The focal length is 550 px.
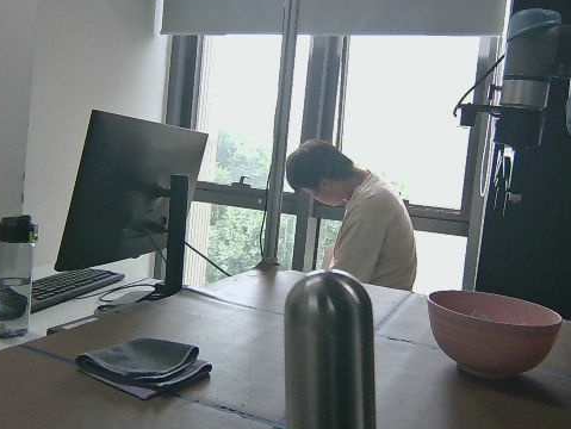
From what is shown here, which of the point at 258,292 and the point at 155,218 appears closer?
the point at 258,292

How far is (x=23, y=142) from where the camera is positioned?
2233mm

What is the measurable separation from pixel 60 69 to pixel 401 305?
6.053ft

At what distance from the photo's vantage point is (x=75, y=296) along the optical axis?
4.572 ft

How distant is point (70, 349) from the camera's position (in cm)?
77.8

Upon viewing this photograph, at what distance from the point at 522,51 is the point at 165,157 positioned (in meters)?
0.82

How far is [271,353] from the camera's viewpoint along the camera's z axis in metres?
0.84

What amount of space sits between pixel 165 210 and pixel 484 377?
856 mm

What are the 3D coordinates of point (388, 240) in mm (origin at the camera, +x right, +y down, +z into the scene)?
(378, 94, 2043)

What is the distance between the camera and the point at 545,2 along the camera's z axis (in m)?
2.13

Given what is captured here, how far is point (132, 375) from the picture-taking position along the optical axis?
684 mm

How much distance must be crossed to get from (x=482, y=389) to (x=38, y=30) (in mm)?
2140

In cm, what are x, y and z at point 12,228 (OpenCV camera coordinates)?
(-52.0, 2.6, 106.6)

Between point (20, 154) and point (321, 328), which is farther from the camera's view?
point (20, 154)

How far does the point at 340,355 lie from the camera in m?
0.13

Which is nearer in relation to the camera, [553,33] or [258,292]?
[553,33]

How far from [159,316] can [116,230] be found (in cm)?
30.8

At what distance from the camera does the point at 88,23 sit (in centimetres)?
244.4

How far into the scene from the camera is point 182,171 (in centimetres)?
143.0

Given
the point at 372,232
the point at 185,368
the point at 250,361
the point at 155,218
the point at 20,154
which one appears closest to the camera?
the point at 185,368

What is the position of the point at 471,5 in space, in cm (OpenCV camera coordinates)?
(80.2, -90.3, 234.6)

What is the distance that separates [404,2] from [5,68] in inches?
67.56

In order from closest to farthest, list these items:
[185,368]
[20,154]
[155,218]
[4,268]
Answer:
[185,368]
[4,268]
[155,218]
[20,154]
